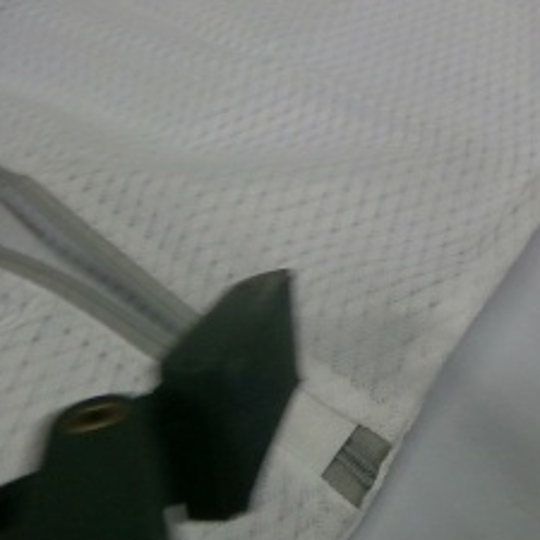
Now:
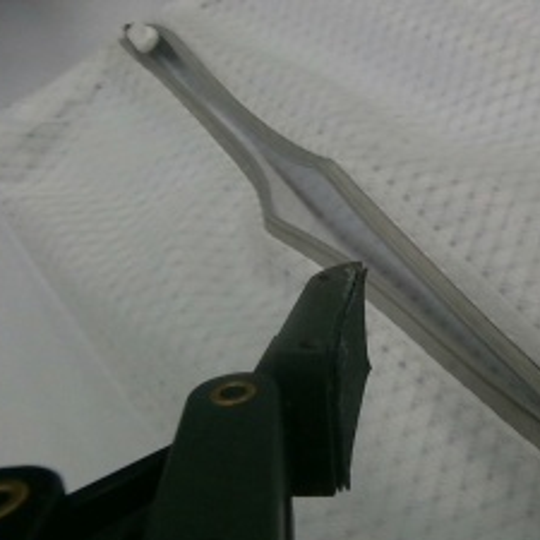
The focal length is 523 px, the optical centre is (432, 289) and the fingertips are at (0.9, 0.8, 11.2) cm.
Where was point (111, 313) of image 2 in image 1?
out of view
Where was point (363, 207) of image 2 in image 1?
[57, 216]
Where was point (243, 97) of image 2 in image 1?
out of view
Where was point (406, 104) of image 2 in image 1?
[132, 126]
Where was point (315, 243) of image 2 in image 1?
[15, 257]
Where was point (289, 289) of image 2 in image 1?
out of view
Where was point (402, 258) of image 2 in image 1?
[98, 257]
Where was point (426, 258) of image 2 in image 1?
[121, 253]
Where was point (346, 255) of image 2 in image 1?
[51, 265]
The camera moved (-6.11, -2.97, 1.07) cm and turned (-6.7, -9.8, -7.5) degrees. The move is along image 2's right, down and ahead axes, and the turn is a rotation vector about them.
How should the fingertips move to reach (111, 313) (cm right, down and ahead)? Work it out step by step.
Same point in image 1: out of view, so can't triangulate
Depth by eye: about 17.1 cm
Right of the camera = (x - centre x) * depth / focal length = (111 - 432) * 17.1 / 523 = -10.5 cm
Down from the camera = (y - centre y) * depth / focal length = (313 - 289) * 17.1 / 523 = 0.8 cm
From the fingertips = (right, down, depth) - fingertips = (-10.5, 0.8, 17.1) - (0.9, 0.8, 11.2) = (-11.4, 0.0, 5.9) cm
Between the fingers? no
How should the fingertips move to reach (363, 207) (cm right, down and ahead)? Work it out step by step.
Same point in image 1: (57, 216)
Lens distortion: small
Without the rotation = (57, 216) rotated by (6.7, 9.8, 7.5) degrees = (186, 123)
Shift in x = 186 - 363 = -177 px
Pixels from centre = 186 - 432 = -246 px
Depth = (focal length * move right - pixels from centre * move ahead) / shift = (523 * (-6.11) - (-246) * 1.07) / (-177) = (-3195.53 - (-263.22)) / (-177) = -2932.31 / (-177) = 16.6 cm
Right of the camera = (x - centre x) * depth / focal length = (363 - 432) * 16.6 / 523 = -2.2 cm
Down from the camera = (y - centre y) * depth / focal length = (207 - 289) * 16.6 / 523 = -2.6 cm
From the fingertips = (right, down, depth) - fingertips = (-2.2, -2.6, 16.6) - (0.9, 0.8, 11.2) = (-3.1, -3.4, 5.4) cm
Between the fingers? no
